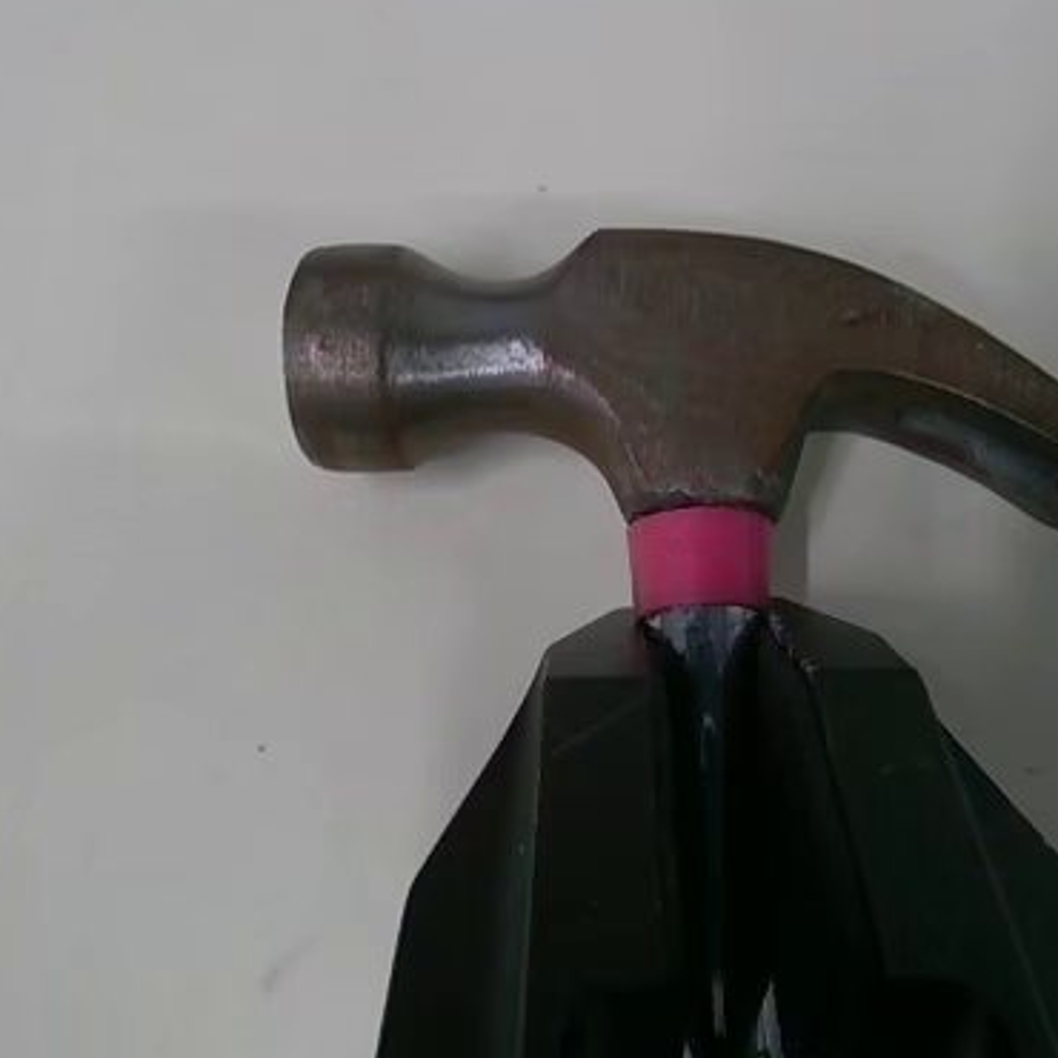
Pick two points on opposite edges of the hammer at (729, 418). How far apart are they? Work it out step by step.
Real size ≈ 3.2 cm
Edges: (718, 234), (741, 605)
Apparent size = sqrt((741 - 718)^2 + (605 - 234)^2) = 372 px
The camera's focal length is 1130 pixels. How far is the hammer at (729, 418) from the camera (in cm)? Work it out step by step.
Distance = focal length * real size / apparent size = 1130 * 3.2 / 372 = 9.7 cm
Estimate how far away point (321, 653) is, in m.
0.11
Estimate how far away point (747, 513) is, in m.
0.09
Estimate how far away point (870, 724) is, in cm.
7.3
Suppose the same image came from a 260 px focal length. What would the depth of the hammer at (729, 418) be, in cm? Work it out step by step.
Distance = focal length * real size / apparent size = 260 * 3.2 / 372 = 2.2 cm
